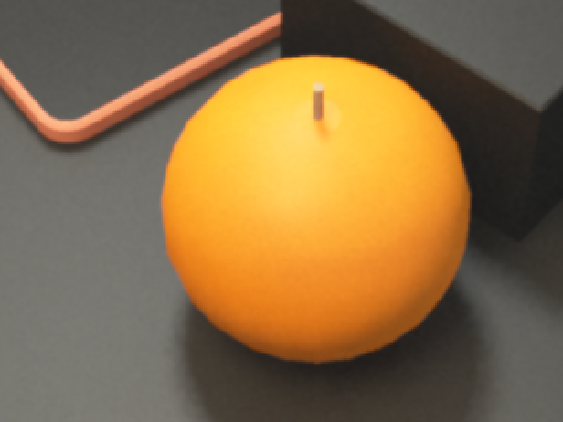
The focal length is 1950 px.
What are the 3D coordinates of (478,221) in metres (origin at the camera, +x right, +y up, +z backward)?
(0.052, -0.003, -0.522)

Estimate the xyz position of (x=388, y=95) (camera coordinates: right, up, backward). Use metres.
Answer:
(0.025, 0.027, -0.462)

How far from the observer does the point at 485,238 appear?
1.701ft

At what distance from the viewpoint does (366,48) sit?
508 mm

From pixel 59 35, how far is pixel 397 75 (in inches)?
4.12

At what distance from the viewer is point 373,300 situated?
45.2 cm

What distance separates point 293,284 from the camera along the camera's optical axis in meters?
0.447

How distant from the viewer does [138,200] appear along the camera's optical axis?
0.526m

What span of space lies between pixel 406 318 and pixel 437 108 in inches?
2.60

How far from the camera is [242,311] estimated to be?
457mm

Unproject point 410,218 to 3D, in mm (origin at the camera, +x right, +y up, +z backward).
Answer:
(30, -2, -449)

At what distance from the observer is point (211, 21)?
0.556 meters

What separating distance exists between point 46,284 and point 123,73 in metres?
0.069

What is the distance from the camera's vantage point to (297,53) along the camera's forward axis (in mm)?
532

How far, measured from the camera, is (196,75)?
1.803 ft
